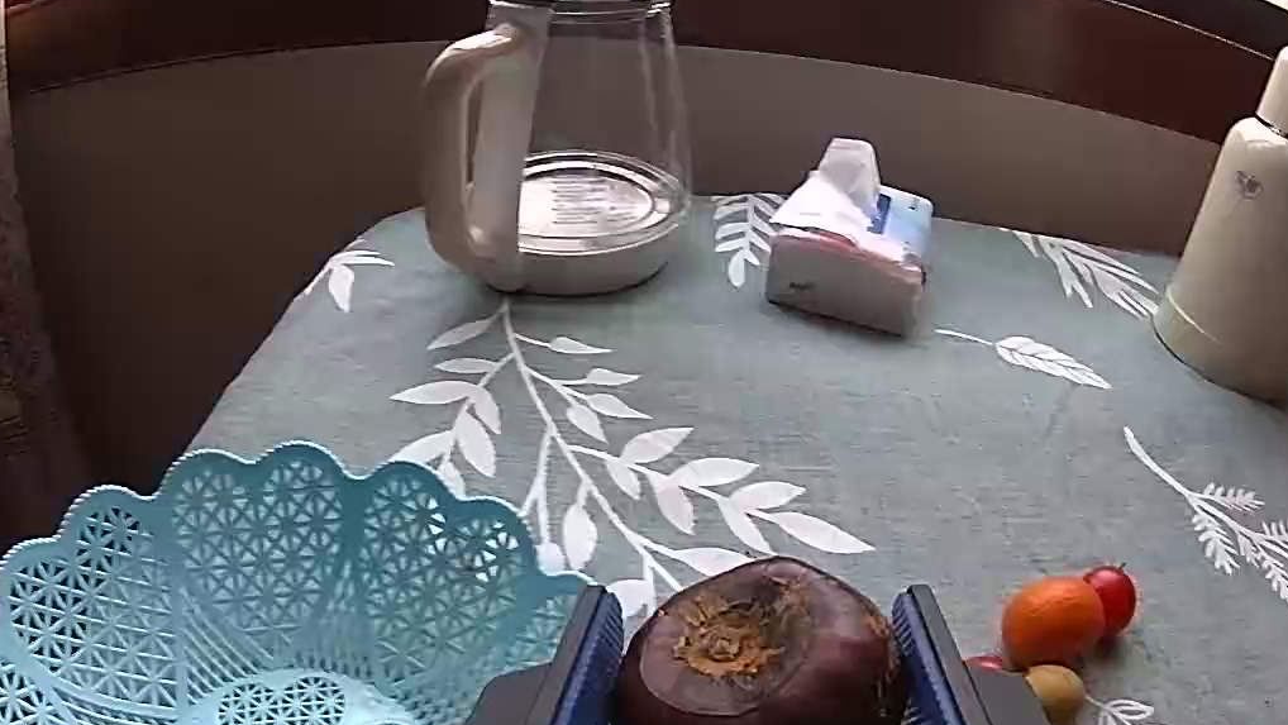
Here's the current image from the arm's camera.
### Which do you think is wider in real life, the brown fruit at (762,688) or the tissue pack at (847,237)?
tissue pack

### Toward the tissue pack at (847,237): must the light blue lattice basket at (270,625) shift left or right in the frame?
right

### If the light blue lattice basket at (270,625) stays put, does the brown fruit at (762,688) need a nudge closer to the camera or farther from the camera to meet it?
farther

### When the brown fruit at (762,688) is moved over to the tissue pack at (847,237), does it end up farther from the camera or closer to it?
farther

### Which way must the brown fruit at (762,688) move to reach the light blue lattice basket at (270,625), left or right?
left

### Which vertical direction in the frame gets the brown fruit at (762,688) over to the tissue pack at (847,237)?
up

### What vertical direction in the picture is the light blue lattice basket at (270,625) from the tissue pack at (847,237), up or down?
down

